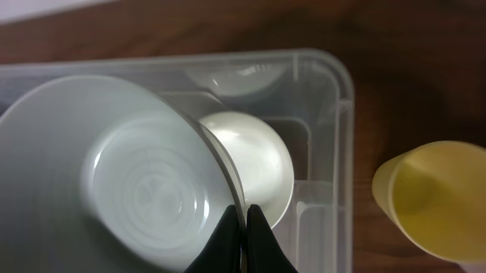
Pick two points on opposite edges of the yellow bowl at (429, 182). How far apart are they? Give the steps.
Real span ~ 7.2 cm
Edges: (429, 144), (429, 252)
Span in the image = 252 - 144 = 108 px
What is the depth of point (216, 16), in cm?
31.4
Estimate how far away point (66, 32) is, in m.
0.366
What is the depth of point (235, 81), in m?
0.296
